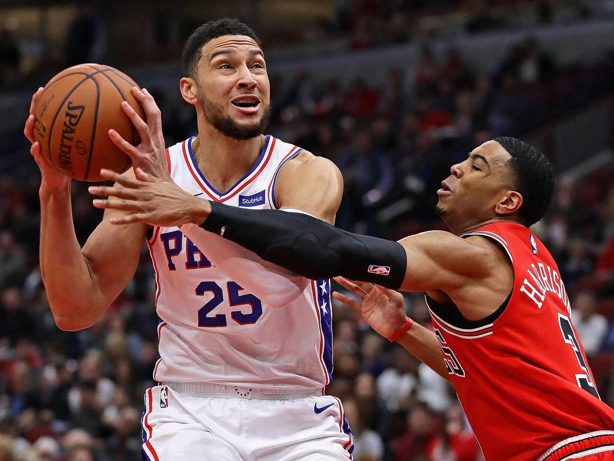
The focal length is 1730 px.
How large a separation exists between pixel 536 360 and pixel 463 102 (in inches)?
785

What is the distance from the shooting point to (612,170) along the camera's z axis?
25267mm

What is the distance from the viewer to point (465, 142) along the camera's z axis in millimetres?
25805

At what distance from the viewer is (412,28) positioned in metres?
37.4

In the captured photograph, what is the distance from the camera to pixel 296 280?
7.05 m

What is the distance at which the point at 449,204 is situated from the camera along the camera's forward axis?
26.2ft

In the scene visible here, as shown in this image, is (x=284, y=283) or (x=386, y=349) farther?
(x=386, y=349)

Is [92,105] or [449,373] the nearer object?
[92,105]

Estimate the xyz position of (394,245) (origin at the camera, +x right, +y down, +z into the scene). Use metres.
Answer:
(0.37, 0.06, 7.24)

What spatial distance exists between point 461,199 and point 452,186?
0.11 metres

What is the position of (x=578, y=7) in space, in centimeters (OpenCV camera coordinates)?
(539, -441, 3433)

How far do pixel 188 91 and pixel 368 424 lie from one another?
29.5 ft

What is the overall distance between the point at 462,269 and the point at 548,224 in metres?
14.7

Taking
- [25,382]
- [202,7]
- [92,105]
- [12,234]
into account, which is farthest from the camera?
[202,7]

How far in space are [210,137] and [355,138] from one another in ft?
62.6

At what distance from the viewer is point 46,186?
7414 millimetres

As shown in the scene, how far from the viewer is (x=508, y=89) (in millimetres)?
28239

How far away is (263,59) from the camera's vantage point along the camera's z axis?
27.6ft

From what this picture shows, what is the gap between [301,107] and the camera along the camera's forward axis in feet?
111

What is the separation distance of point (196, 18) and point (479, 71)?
1463 cm

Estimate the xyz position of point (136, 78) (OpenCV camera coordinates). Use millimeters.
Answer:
(-4190, -3739, 42608)

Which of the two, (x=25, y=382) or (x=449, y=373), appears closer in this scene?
(x=449, y=373)

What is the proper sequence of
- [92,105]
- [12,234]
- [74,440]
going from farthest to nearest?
1. [12,234]
2. [74,440]
3. [92,105]
